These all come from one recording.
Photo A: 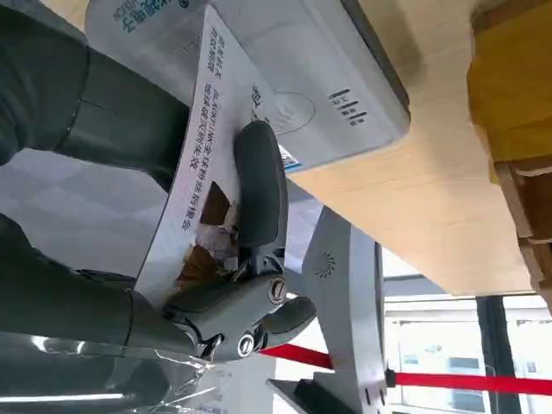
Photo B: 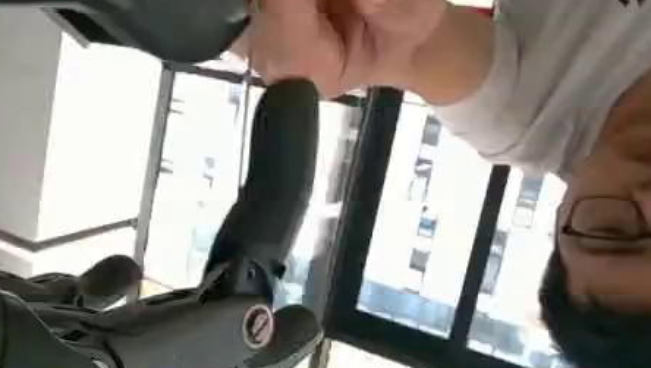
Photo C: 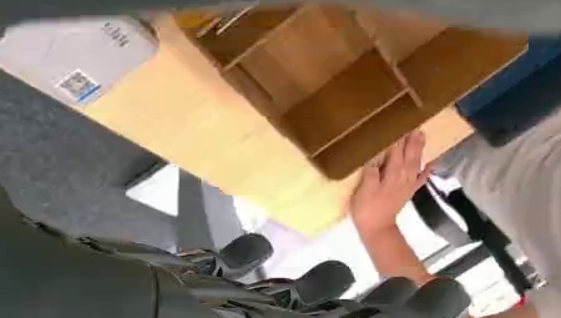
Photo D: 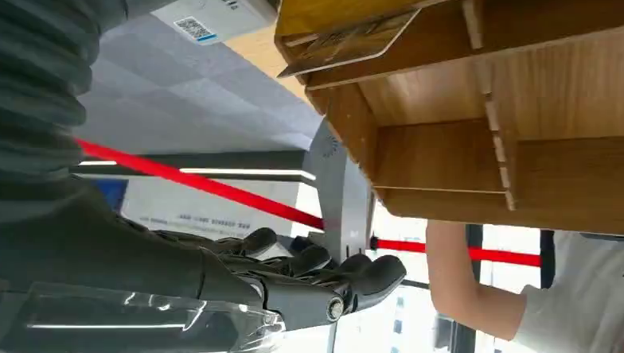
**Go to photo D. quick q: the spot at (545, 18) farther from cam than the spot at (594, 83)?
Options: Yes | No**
No

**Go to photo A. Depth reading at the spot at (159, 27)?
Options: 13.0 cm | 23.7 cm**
13.0 cm

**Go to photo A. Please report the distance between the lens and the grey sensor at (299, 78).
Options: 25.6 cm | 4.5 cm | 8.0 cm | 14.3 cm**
14.3 cm

